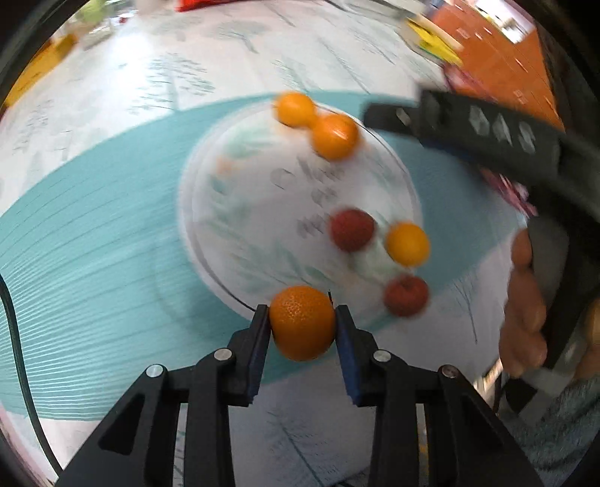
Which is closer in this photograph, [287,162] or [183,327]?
[183,327]

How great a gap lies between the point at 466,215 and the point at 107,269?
1.193 feet

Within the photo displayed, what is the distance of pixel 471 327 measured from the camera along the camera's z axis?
0.198 m

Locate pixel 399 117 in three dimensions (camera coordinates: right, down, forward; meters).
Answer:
(0.052, -0.071, 0.096)

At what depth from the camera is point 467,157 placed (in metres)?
0.061

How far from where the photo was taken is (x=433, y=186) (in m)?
0.216

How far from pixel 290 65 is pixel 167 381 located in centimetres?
30.2

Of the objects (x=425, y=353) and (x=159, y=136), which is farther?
(x=425, y=353)

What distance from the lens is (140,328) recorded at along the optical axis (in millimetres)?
127

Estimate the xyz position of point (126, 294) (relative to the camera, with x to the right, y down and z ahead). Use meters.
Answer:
(-0.121, 0.028, 0.128)

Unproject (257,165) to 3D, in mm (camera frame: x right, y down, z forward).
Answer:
(-32, -70, 169)

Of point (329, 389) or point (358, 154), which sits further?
point (358, 154)

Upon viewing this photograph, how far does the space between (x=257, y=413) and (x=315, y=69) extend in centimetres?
34.9

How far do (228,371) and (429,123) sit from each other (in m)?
0.111

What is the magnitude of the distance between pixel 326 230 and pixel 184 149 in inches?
5.24

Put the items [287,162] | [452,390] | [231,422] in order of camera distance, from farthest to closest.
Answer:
[287,162], [231,422], [452,390]

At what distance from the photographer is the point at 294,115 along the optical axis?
0.165m

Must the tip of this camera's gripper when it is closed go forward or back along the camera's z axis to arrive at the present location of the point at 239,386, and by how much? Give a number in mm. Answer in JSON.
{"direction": "back", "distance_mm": 67}

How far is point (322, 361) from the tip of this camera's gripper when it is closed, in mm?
52

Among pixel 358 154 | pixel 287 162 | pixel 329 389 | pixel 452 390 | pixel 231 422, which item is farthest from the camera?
pixel 358 154

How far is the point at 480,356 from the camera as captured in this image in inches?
7.77

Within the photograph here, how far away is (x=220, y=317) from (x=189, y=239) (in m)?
0.057

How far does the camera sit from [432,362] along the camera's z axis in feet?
0.582

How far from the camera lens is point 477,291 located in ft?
0.687

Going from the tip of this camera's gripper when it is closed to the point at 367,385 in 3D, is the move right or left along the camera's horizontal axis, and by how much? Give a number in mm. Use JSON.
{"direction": "right", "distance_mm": 23}

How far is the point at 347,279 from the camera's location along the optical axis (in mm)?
170

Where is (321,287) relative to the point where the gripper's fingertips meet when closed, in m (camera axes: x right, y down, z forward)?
(0.017, -0.011, 0.034)
